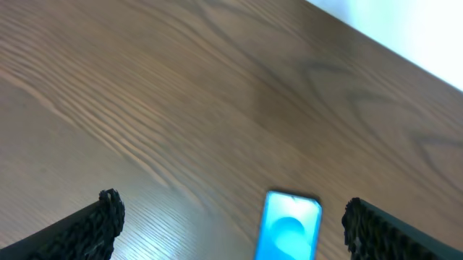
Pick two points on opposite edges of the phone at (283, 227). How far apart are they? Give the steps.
Physical span ~ 7.5 cm
Edges: (261, 224), (318, 233)
Apparent span = sqrt((318 - 261)**2 + (233 - 224)**2) = 58 px
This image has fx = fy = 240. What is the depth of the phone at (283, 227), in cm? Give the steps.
Depth = focal length * physical span / apparent span = 240 * 7.5 / 58 = 31.0 cm
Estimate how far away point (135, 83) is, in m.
0.340
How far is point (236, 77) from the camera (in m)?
0.344
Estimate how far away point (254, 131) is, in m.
0.332
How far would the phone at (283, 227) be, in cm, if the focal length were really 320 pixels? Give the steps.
Depth = focal length * physical span / apparent span = 320 * 7.5 / 58 = 41.4 cm
